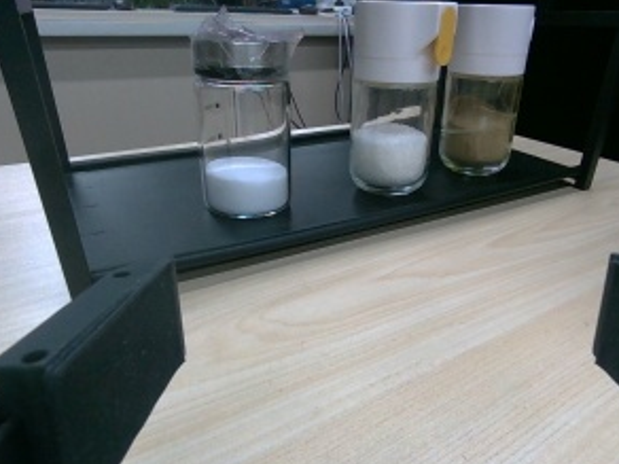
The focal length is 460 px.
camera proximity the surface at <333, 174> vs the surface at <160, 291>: surface at <160, 291>
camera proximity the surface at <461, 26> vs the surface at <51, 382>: surface at <51, 382>
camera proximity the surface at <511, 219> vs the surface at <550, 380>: surface at <550, 380>
